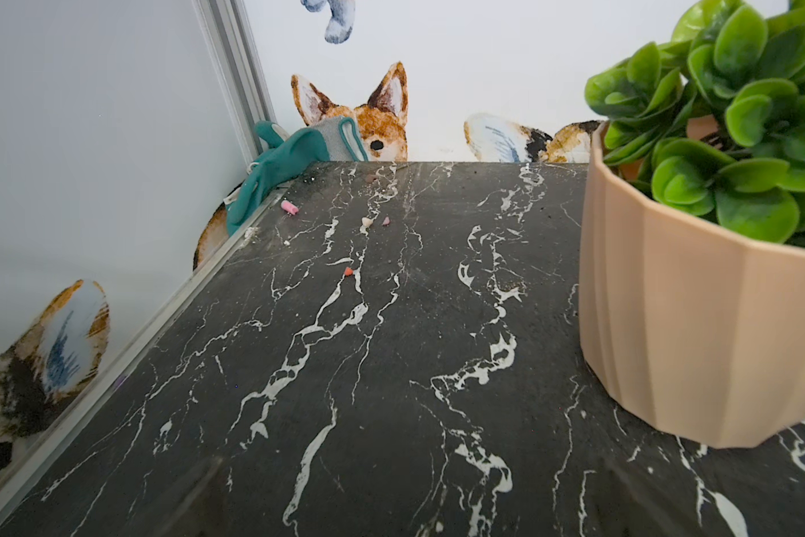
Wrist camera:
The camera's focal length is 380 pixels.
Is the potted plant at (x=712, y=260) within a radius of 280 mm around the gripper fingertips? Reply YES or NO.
YES
